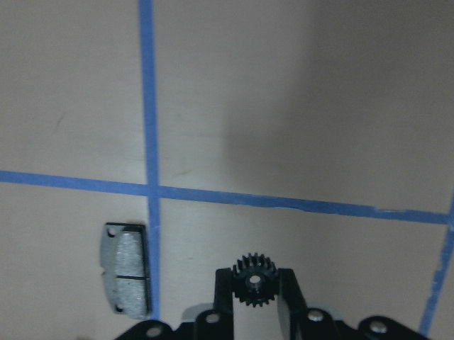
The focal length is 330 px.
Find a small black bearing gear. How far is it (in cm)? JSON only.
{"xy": [256, 282], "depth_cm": 15.5}
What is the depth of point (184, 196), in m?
0.265
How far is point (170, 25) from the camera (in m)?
0.229
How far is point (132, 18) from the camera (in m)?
0.229
